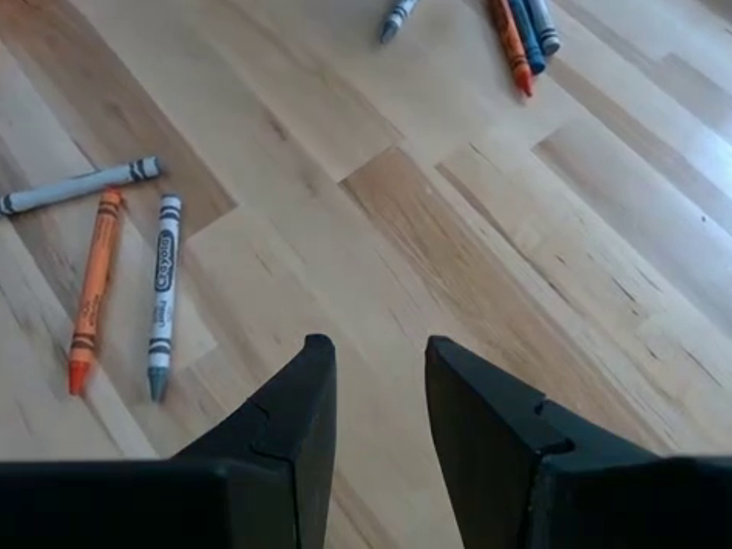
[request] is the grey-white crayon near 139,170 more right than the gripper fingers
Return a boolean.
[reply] false
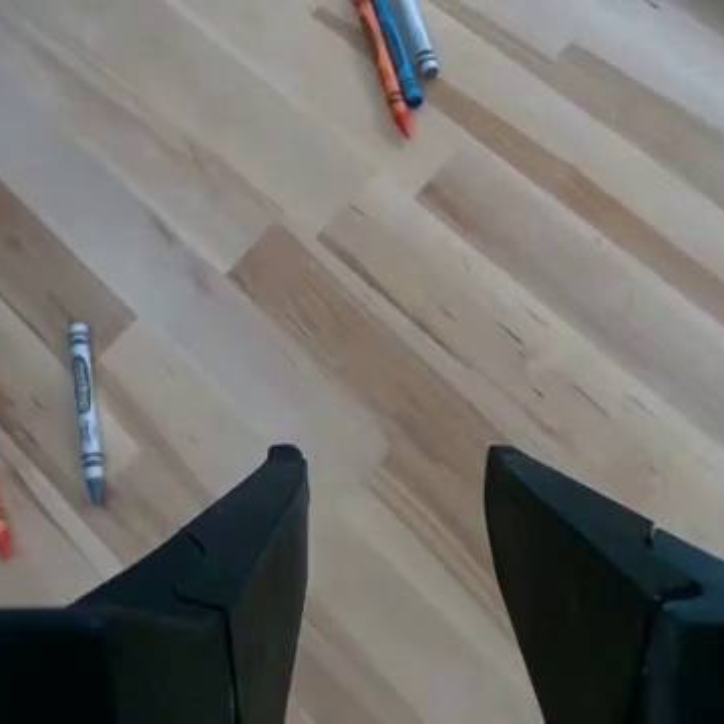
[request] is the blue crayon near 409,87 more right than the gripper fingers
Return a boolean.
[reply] true
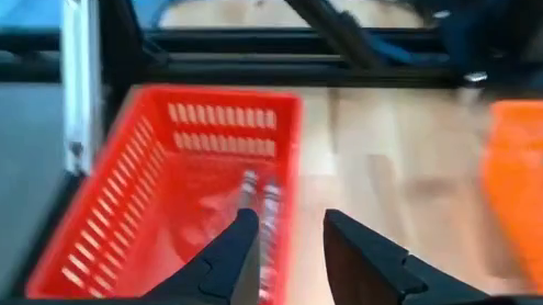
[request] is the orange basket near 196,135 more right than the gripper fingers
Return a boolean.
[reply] false
